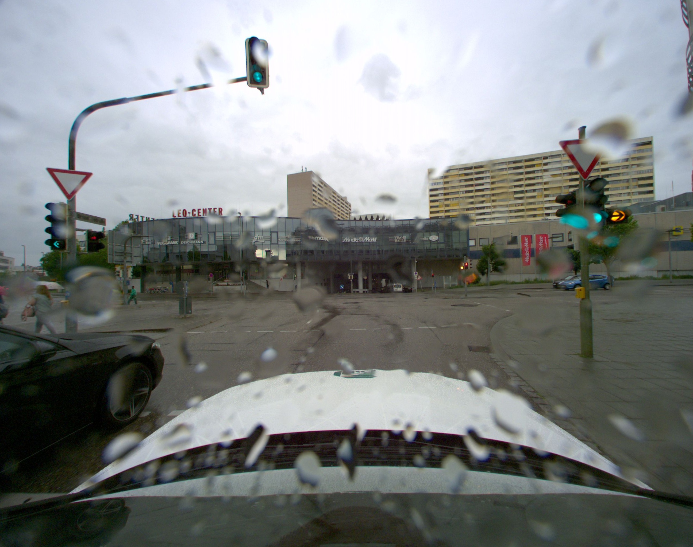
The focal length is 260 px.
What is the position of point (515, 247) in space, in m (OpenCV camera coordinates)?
(30.64, -4.45, 48.39)

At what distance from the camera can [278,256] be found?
41.8 meters

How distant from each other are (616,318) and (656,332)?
7.31 feet

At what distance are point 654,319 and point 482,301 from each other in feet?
27.4

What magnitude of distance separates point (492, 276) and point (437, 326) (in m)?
48.1

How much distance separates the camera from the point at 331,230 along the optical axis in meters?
44.9

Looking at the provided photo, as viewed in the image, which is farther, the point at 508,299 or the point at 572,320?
the point at 508,299

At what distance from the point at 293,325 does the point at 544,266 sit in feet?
174

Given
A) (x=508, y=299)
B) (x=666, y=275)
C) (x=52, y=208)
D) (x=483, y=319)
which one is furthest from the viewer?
(x=666, y=275)

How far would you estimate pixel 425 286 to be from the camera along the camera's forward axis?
173ft

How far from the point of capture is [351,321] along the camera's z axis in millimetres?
9441

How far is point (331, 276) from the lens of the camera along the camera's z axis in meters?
58.5

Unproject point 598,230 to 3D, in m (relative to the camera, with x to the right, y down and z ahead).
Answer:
(30.51, -5.00, 31.97)

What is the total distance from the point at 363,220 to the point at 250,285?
22.4m

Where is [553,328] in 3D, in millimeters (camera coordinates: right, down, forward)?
(5390, 1501, 6926)

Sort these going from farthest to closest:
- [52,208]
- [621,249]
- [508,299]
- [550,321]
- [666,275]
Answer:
1. [666,275]
2. [621,249]
3. [508,299]
4. [550,321]
5. [52,208]

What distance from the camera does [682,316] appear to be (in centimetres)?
823

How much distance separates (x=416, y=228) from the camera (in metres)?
45.9

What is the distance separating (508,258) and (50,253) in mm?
107209

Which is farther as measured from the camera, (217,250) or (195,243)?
(195,243)

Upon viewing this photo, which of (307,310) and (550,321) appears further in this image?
(307,310)

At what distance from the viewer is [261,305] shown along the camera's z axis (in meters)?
17.9

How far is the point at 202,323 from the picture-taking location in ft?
30.5
